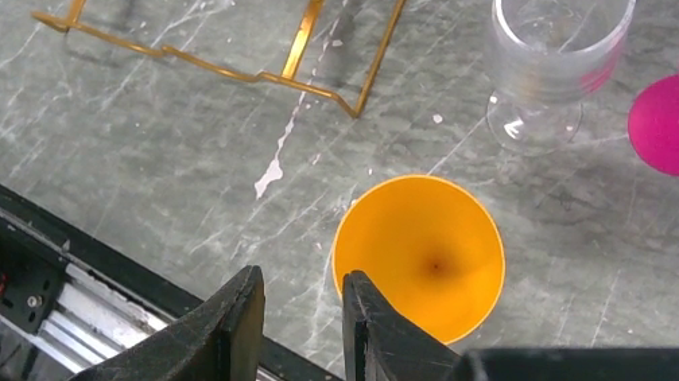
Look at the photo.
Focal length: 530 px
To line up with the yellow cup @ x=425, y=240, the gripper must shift right.
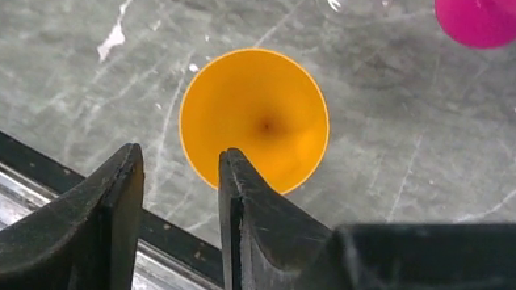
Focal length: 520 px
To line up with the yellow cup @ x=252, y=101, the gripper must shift right.
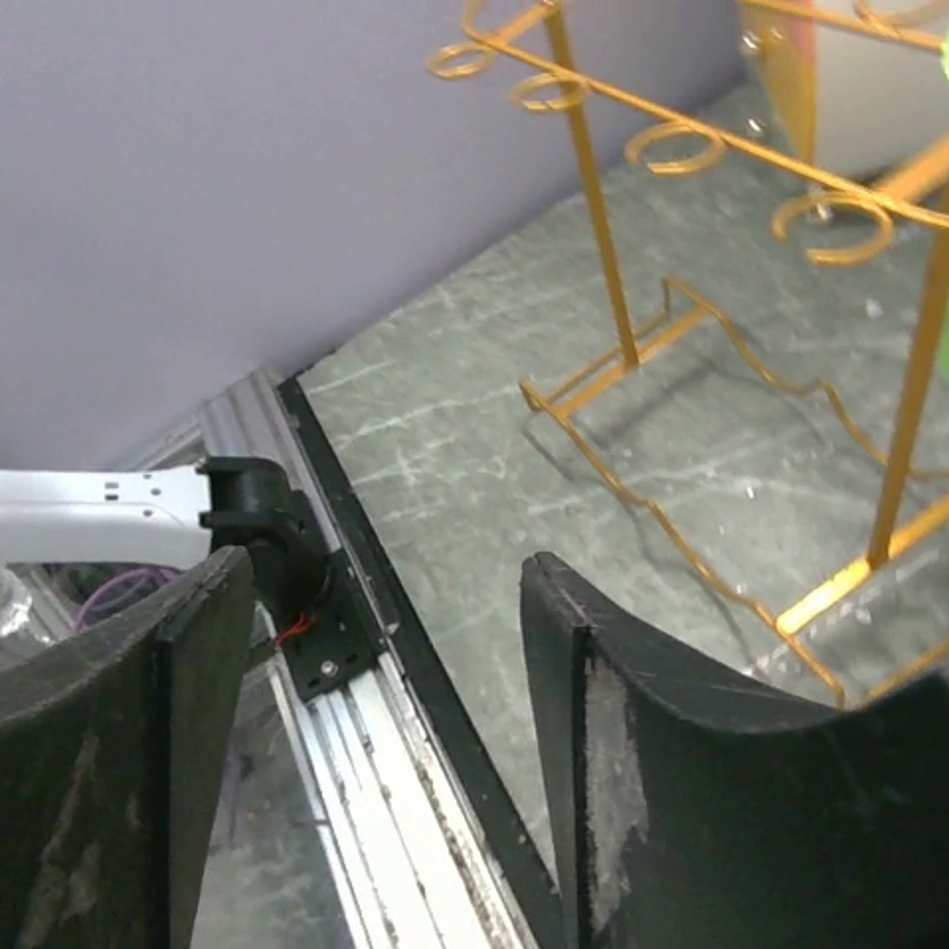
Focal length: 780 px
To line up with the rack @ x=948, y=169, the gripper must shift right.
